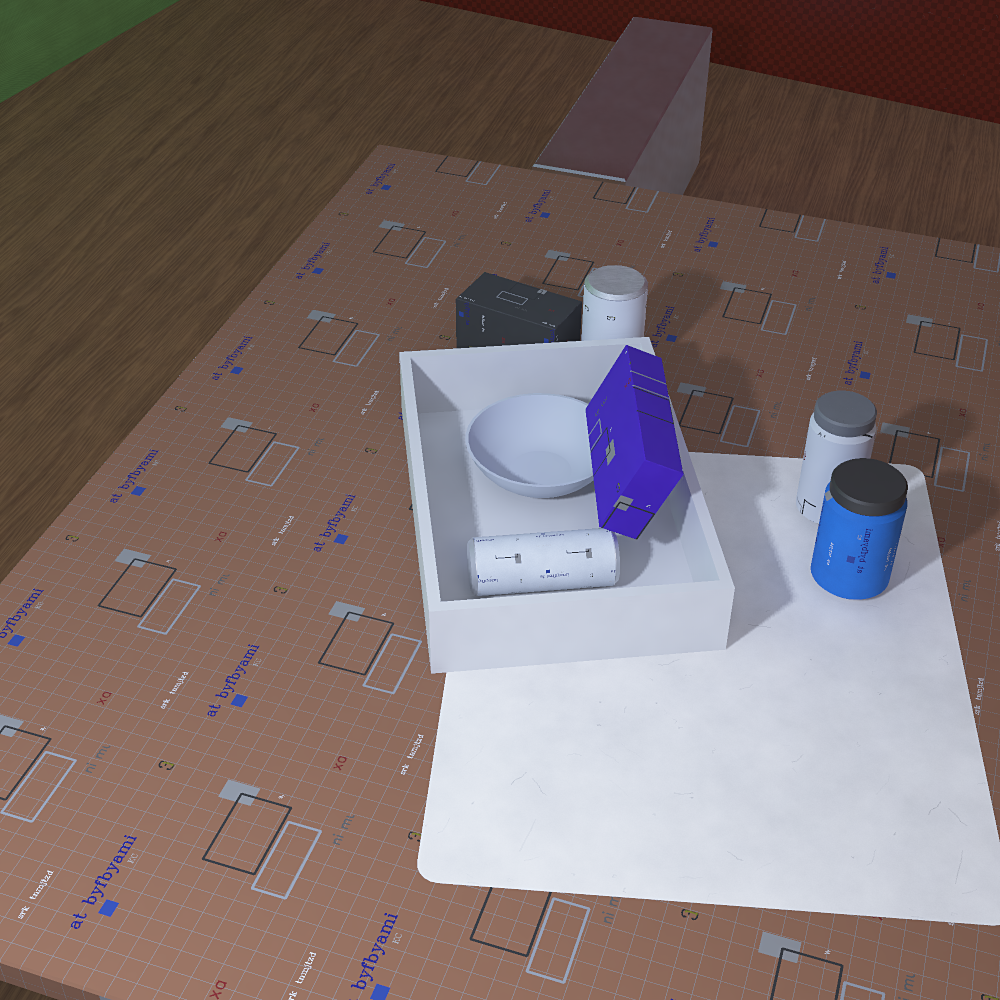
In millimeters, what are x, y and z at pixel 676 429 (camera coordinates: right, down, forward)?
(169, -68, 1434)

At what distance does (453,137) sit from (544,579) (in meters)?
2.318

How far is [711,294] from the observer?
1.756 metres

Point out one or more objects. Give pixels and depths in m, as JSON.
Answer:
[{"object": "jar", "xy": [833, 444], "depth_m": 1.373}]

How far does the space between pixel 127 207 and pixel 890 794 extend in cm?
245.3

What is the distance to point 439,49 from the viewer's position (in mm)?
3833

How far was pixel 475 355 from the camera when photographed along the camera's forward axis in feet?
5.022

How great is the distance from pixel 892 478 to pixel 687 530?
0.192m

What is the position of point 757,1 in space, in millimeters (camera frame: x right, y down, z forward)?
(627, -1213, 3633)

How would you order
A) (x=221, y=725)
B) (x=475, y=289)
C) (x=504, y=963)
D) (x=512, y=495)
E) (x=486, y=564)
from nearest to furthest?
(x=504, y=963) → (x=221, y=725) → (x=486, y=564) → (x=512, y=495) → (x=475, y=289)

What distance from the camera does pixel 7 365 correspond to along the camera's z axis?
2756 millimetres

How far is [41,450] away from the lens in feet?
8.414

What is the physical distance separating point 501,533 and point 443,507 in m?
0.068

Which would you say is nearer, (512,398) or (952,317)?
(512,398)

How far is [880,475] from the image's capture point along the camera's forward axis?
1317mm

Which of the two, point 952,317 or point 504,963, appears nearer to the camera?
point 504,963

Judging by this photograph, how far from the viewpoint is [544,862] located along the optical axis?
114.2cm

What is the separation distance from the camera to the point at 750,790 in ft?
3.924
